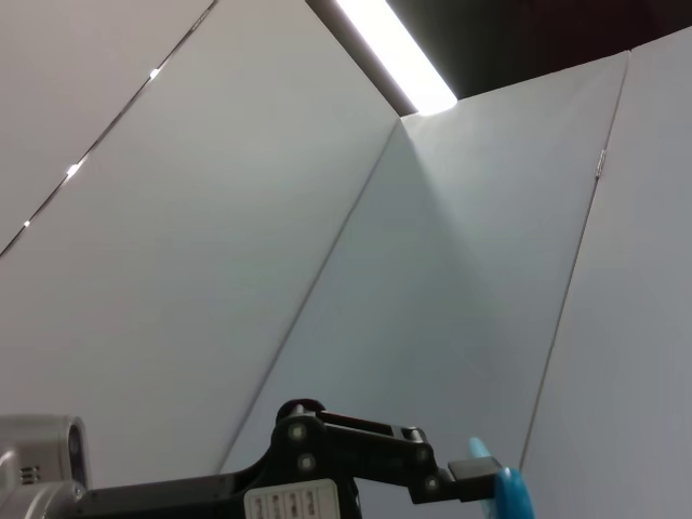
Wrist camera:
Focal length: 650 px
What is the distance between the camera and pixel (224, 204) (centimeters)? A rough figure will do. About 90 centimeters
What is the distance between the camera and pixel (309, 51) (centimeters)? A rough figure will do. About 106 centimeters
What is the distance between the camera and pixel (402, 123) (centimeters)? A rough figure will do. About 120 centimeters
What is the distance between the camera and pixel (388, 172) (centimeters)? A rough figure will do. About 111 centimeters
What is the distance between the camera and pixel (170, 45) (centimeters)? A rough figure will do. About 88 centimeters
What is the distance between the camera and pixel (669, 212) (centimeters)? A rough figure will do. About 68 centimeters
